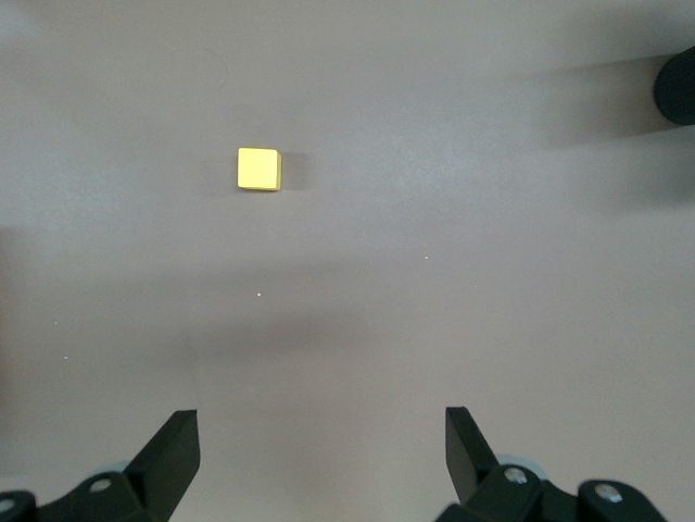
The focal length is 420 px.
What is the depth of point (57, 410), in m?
0.643
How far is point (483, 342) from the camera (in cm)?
61.2
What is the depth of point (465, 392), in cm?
62.2
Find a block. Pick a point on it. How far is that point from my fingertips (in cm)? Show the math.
Where the fingertips would meet: pixel (322, 415), depth: about 16.4 cm
Block: pixel (258, 170), depth: about 54.0 cm
Ahead = object depth - fingertip depth = 54.0 - 16.4 = 37.6 cm
Right of the fingertips: about -10.6 cm
Down from the fingertips: about -17.9 cm
Total distance = sqrt(ahead^2 + right^2 + down^2) = sqrt(37.6^2 + (-10.6)^2 + (-17.9)^2) = 43.0 cm
